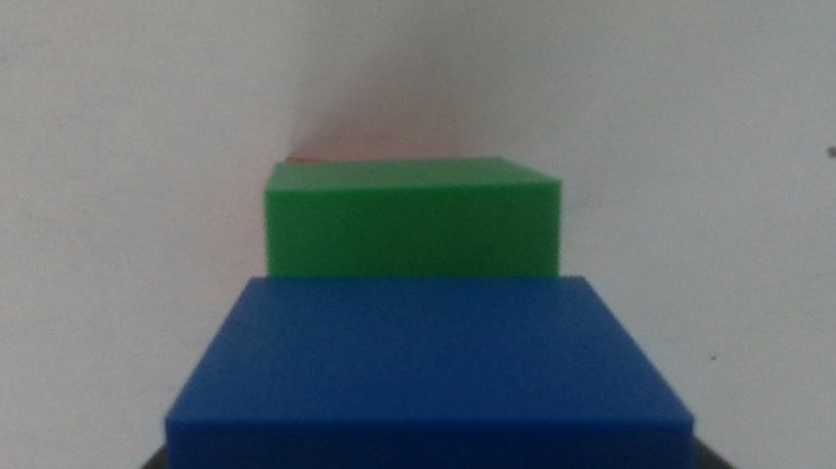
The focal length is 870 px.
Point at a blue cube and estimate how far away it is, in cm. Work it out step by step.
Pixel: (429, 422)
Endpoints: (167, 440), (693, 440)
Apparent size = 693 − 167 = 526 px
Actual size ≈ 6.0 cm
Distance from the camera = focal length × actual size / apparent size = 870 × 6.0 / 526 = 9.9 cm
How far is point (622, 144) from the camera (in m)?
0.250
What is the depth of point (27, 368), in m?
0.243
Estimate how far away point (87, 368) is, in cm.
24.5
